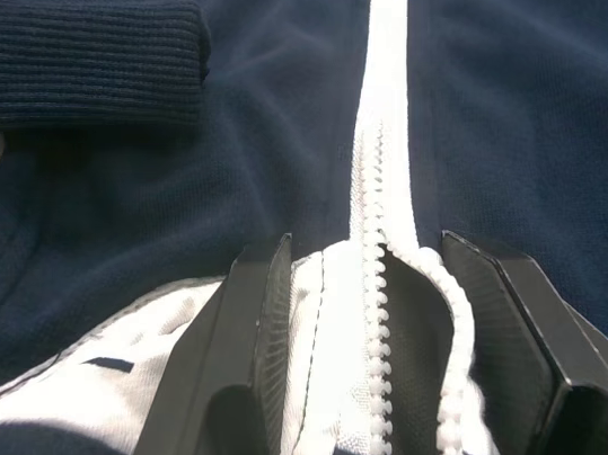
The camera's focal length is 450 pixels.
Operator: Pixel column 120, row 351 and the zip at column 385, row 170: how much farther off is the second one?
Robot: About 23 mm
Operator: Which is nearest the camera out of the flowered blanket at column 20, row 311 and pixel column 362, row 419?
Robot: No flowered blanket visible
